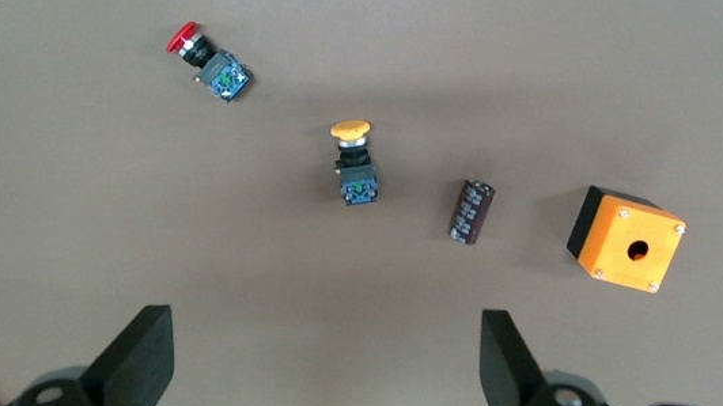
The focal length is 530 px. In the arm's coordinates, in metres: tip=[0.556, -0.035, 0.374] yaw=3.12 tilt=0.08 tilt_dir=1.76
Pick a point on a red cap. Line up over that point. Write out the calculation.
Red cap: pixel (189, 27)
Where the gripper would land: (345, 120)
Offset right in the image ≈ -0.142 m
Offset up in the image ≈ 0.093 m
Image right, in the arm's axes = (cos(yaw), sin(yaw)) = (cos(3.12), sin(3.12)) = (-1.000, 0.022)
Image up, in the arm's axes = (-sin(yaw), cos(yaw)) = (-0.022, -1.000)
Move = offset right × image right + offset up × image up = -0.142 × (-1.000, 0.022) + 0.093 × (-0.022, -1.000) = (0.140, -0.096) m
Goal = tip + move = (0.556, -0.035) + (0.140, -0.096) = (0.696, -0.131) m
Distance to move = √(0.140² + (-0.096)²) = 0.170 m
Lined up to begin with (within 0.02 m)? 0.170 ≥ 0.02, so no
